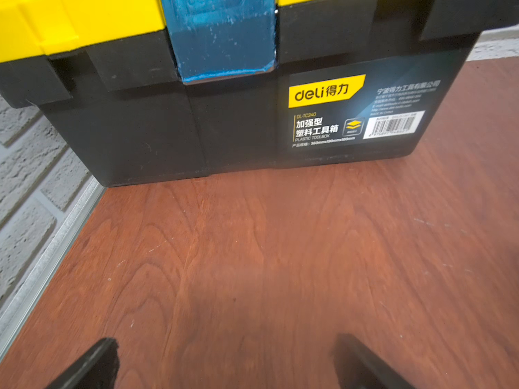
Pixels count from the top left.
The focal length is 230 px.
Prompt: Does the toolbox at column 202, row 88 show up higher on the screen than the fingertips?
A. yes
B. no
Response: A

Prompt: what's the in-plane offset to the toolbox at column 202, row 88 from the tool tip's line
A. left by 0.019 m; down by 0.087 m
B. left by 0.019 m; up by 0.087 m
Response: B

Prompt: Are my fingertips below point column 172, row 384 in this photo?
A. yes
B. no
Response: B

